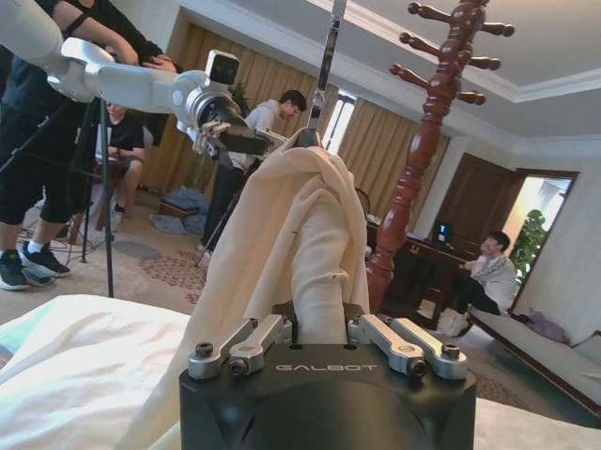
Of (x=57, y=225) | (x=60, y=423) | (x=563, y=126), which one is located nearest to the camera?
(x=60, y=423)

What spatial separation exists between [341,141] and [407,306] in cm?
231.0

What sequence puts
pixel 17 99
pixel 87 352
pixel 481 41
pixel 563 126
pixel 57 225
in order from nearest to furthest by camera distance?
pixel 87 352, pixel 17 99, pixel 57 225, pixel 481 41, pixel 563 126

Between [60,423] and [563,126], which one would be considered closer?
[60,423]

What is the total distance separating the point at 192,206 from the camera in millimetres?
3745

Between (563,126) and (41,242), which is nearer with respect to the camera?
(41,242)

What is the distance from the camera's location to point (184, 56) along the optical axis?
4238mm

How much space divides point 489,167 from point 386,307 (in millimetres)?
2488

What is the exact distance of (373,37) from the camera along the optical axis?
336.5cm

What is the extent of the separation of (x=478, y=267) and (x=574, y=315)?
95.1 centimetres

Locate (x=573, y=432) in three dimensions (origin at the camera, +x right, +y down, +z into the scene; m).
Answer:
(0.733, 0.544, 0.964)

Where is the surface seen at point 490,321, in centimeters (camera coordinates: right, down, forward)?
(183.1, 88.3, 343.2)

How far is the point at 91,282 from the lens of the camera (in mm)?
2003

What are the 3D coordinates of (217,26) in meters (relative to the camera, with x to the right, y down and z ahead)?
(-0.863, -2.205, 3.984)

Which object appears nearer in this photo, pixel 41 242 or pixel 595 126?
pixel 41 242

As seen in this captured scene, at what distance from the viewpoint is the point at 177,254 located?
2.925 meters

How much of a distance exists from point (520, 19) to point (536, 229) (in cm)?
245.8

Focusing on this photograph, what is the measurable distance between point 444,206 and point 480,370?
2.197 m

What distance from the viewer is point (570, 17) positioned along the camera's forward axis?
7.806ft

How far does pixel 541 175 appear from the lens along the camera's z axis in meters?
4.282

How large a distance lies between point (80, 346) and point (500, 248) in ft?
12.254

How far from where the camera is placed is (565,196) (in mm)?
3907

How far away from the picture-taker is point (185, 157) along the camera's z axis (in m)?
4.428
